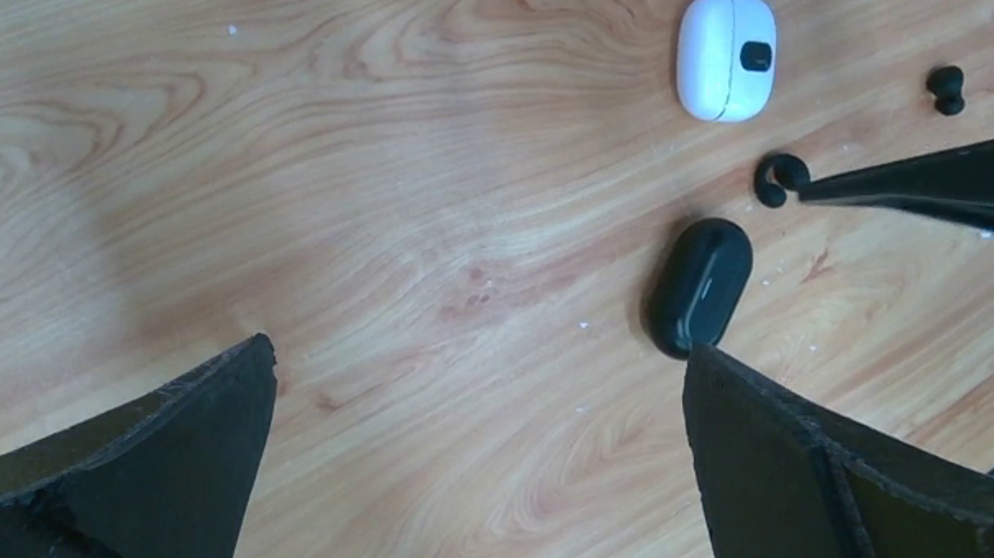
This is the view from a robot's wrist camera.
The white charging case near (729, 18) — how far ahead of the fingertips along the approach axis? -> 0.187 meters ahead.
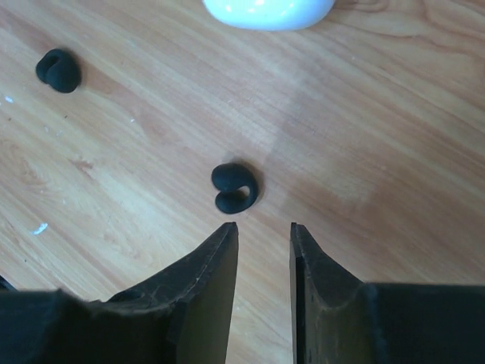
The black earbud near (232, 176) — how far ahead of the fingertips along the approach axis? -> 0.029 meters ahead.
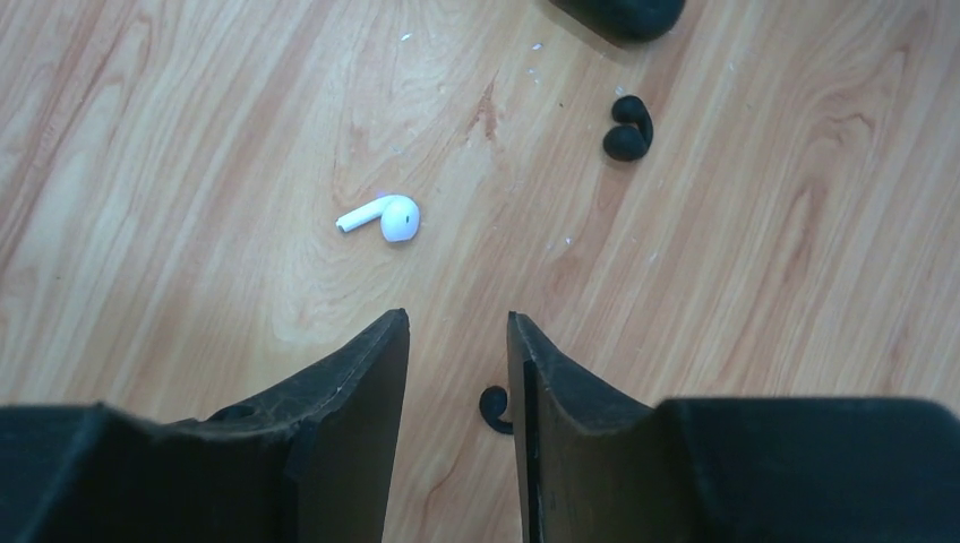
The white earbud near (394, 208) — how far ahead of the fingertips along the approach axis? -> 0.055 meters ahead.
